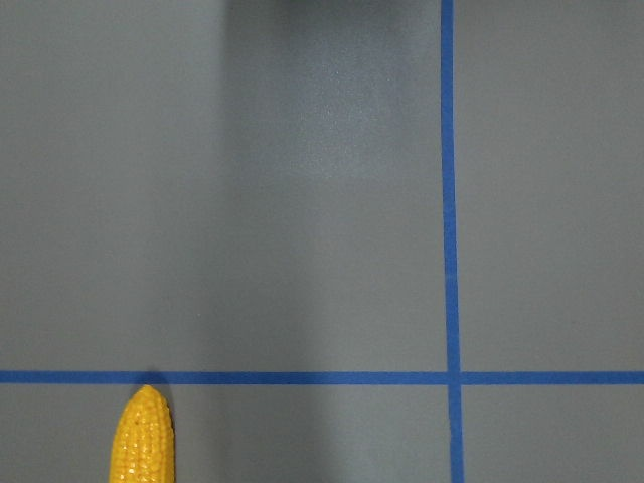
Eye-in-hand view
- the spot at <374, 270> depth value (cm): 37
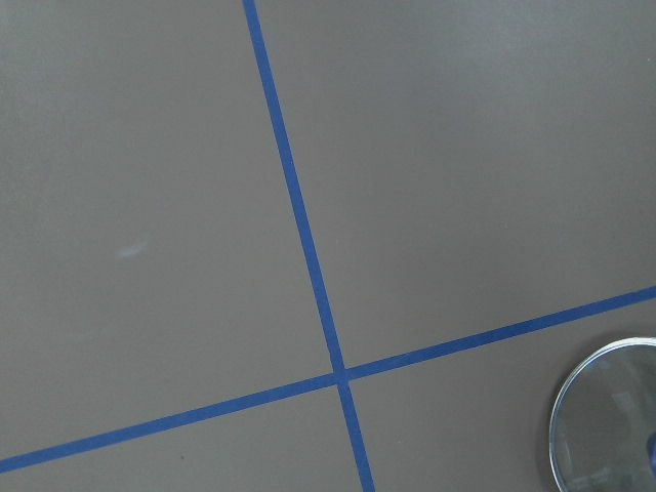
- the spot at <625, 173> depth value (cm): 43
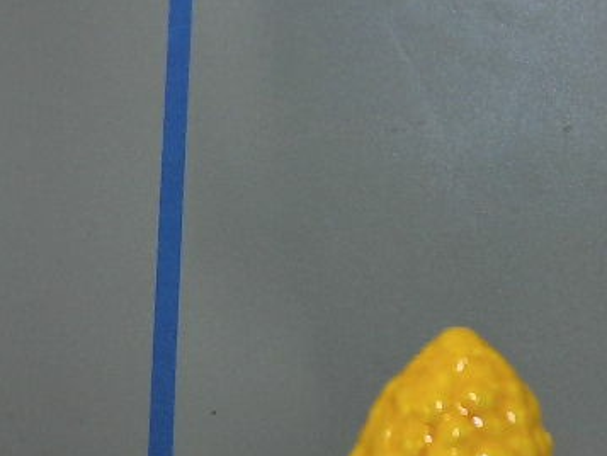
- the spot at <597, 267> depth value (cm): 29
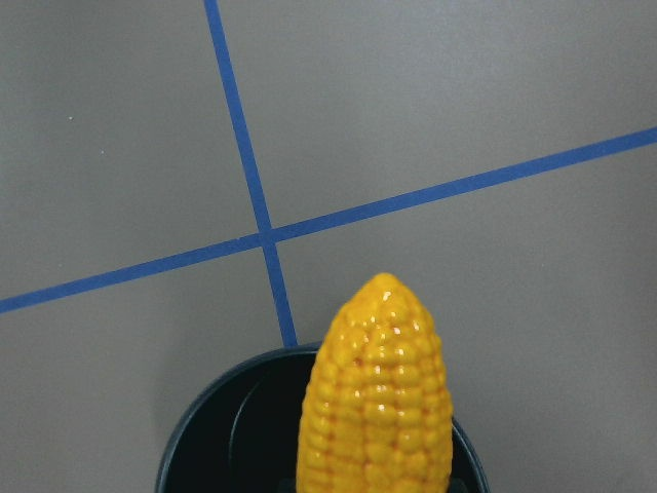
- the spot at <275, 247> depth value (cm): 34
